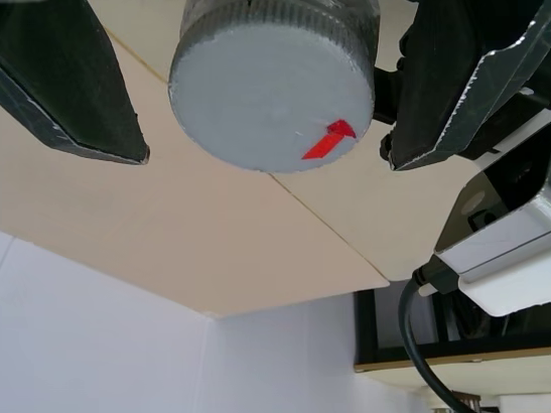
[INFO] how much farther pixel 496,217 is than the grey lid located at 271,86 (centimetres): 2.6
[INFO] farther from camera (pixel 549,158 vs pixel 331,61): pixel 549,158
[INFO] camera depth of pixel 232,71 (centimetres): 7.9
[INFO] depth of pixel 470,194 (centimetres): 13.5
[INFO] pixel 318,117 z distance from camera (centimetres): 8.6
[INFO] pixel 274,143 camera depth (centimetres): 9.0
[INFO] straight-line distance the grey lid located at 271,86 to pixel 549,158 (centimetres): 7.9
